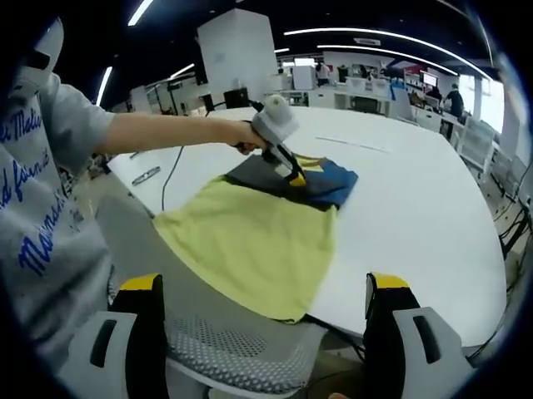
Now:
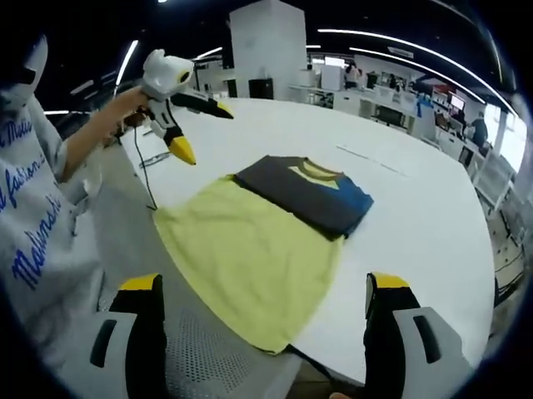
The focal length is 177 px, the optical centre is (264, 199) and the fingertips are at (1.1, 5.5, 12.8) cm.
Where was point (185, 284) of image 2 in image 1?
[192, 276]
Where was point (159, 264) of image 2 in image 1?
[161, 263]
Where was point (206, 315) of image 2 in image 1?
[218, 299]
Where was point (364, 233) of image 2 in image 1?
[354, 204]
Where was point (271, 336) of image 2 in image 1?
[286, 306]
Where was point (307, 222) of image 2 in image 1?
[299, 203]
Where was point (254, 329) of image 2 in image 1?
[268, 303]
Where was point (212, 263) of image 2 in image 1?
[217, 252]
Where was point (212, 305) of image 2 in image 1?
[223, 289]
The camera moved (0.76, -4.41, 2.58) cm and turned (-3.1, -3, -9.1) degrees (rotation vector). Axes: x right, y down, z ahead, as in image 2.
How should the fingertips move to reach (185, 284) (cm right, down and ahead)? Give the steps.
Match in image 1: (192, 276)
Lens distortion: too large to triangulate
Depth by eye ~ 23.8 cm
Right of the camera ~ -12.6 cm
Down from the camera ~ 13.7 cm
From the fingertips = (right, down, depth) - fingertips = (-12.6, 13.7, 23.8) - (1.1, 5.5, 12.8) = (-13.7, 8.2, 11.0) cm
Between the fingers? no
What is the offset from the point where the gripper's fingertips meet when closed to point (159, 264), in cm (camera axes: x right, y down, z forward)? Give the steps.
Match in image 1: (161, 263)
Lens distortion: too large to triangulate
Depth by eye ~ 26.1 cm
Right of the camera ~ -18.9 cm
Down from the camera ~ 11.8 cm
From the fingertips = (right, down, depth) - fingertips = (-18.9, 11.8, 26.1) - (1.1, 5.5, 12.8) = (-20.0, 6.3, 13.3) cm
Between the fingers? no
